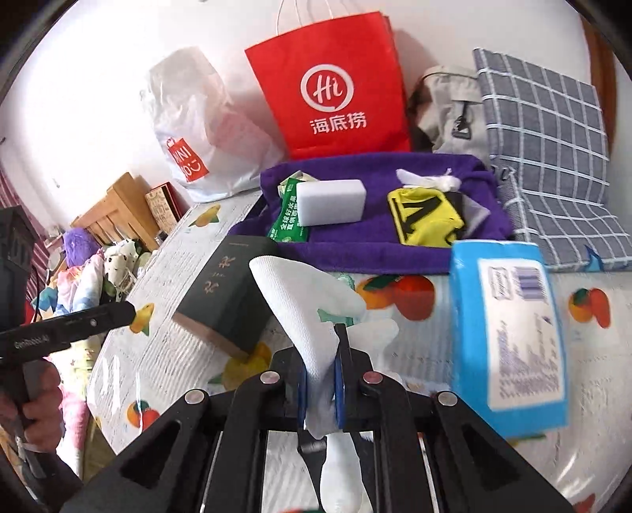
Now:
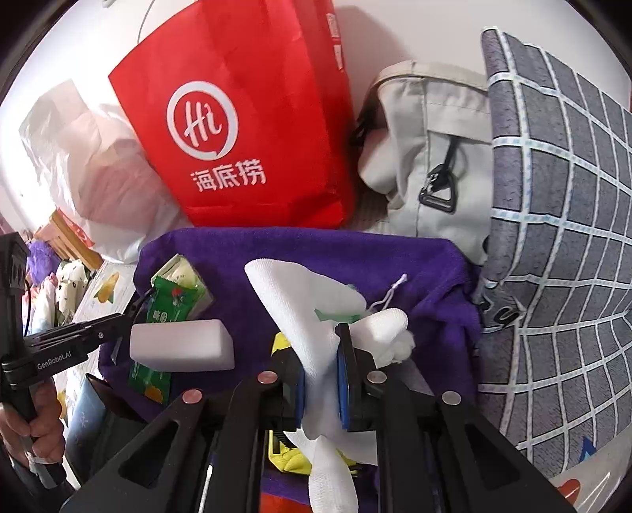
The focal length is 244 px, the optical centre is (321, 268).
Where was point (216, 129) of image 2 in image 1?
[338, 93]
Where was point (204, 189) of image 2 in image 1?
[318, 132]
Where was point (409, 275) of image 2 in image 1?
[452, 170]
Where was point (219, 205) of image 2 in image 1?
[325, 143]
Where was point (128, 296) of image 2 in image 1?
[239, 212]
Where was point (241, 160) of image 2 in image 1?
[352, 113]
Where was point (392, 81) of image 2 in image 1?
[432, 76]
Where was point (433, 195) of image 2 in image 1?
[459, 132]
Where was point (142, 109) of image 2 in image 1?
[277, 76]
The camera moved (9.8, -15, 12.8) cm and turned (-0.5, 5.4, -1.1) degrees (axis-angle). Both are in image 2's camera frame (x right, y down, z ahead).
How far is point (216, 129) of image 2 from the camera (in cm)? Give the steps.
In image 1: (338, 93)
Lens distortion: too large to triangulate
Depth: about 18.0 cm
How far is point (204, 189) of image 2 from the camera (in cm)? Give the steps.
In image 1: (318, 132)
Lens distortion: too large to triangulate
Depth: about 24.6 cm
